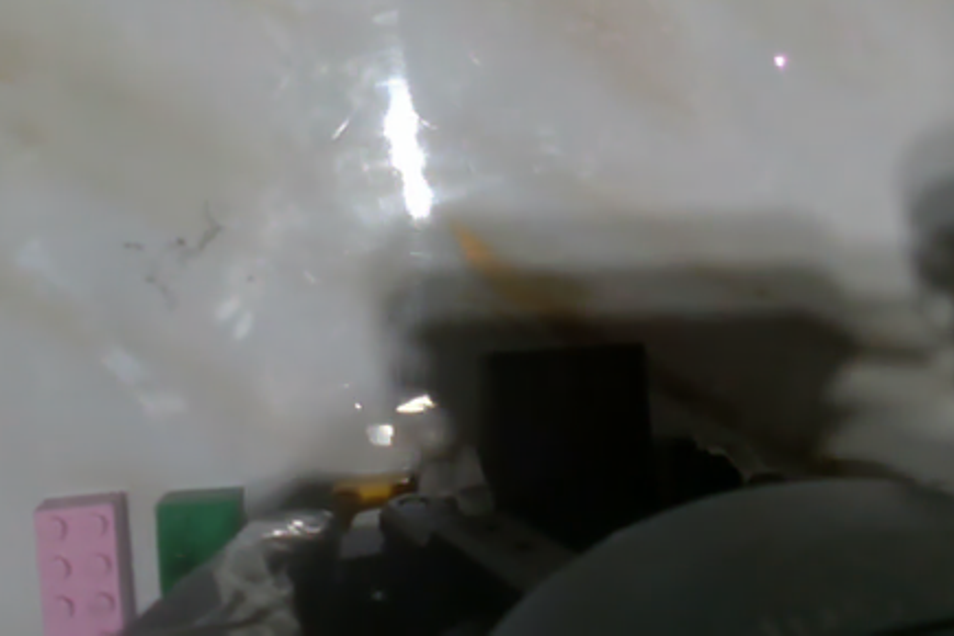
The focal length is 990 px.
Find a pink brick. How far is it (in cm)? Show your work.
Location: (84, 523)
Edges: (41, 570), (128, 562)
Apparent size = √((128 - 41)² + (570 - 562)²) = 87 px
True size ≈ 1.7 cm
Distance = focal length · true size / apparent size = 990 · 1.7 / 87 = 19.3 cm
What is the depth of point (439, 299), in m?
0.207
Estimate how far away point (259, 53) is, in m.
0.206
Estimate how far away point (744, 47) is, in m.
0.207
